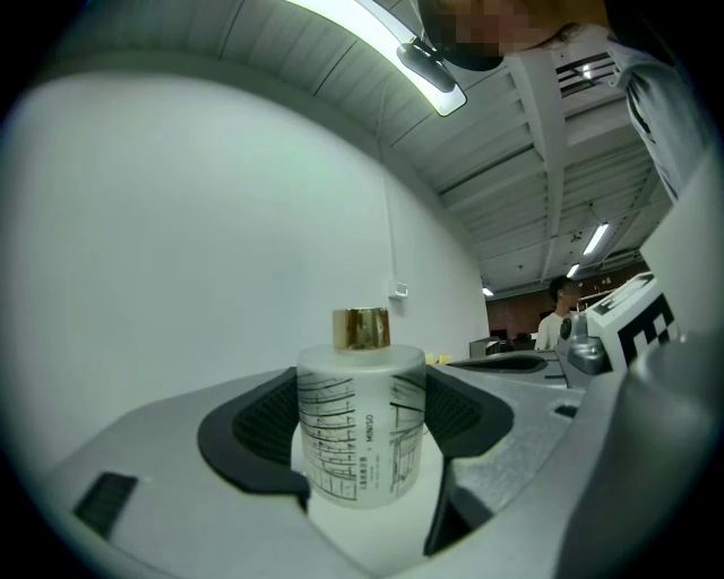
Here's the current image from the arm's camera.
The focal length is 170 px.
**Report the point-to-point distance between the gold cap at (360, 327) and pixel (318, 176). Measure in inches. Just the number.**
28.9

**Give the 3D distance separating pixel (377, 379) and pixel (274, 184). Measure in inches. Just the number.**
25.4

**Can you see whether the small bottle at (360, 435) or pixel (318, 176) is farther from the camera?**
pixel (318, 176)

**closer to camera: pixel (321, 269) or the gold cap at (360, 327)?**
gold cap at (360, 327)

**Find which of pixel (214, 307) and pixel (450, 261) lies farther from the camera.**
pixel (450, 261)

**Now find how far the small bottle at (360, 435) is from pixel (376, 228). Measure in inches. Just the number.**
31.1

